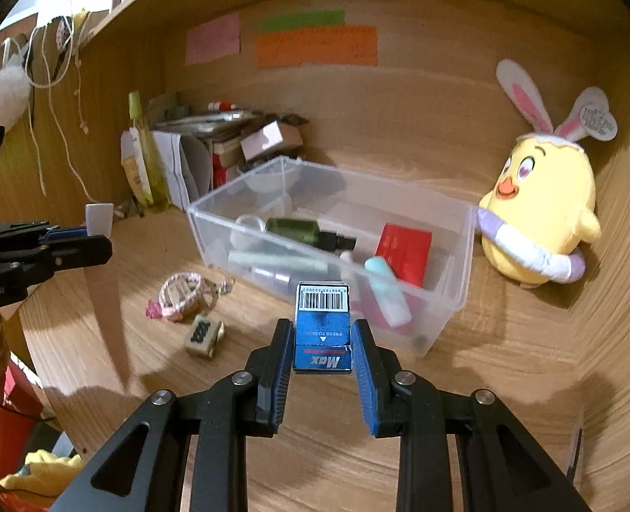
real distance the barcode label at (323, 299) to the red box at (404, 244) = 17 cm
depth separation the barcode label at (323, 299) to the red box at (404, 244) = 14 cm
the wooden desk at (518, 390) camera distance = 16 cm
depth reading for the dark green bottle at (300, 231) = 27 cm
front-most of the mint tube at (277, 260), the spot at pixel (388, 418) = The spot at pixel (388, 418)
